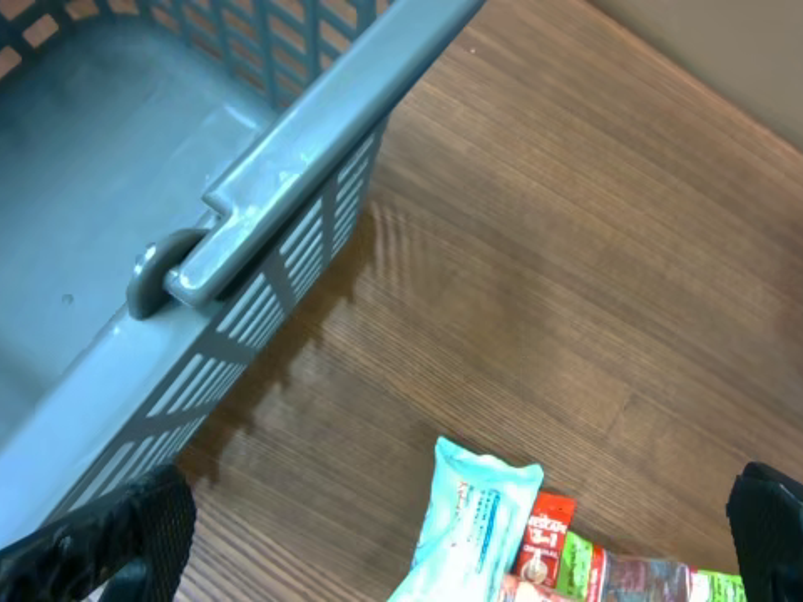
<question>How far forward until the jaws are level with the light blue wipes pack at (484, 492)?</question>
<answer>0.204 m.</answer>
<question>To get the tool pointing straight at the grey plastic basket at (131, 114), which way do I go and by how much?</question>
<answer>0.228 m left, 0.026 m up.</answer>
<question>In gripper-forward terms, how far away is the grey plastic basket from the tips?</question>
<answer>0.316 m.</answer>
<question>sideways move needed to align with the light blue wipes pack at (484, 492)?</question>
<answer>0.014 m right.</answer>
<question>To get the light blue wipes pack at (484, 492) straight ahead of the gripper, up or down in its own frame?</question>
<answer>Down.</answer>
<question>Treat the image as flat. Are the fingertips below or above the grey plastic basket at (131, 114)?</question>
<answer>Below.</answer>
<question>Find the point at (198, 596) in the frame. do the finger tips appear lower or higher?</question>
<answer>Higher.</answer>
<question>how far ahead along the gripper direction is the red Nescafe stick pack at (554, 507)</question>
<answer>0.211 m.</answer>
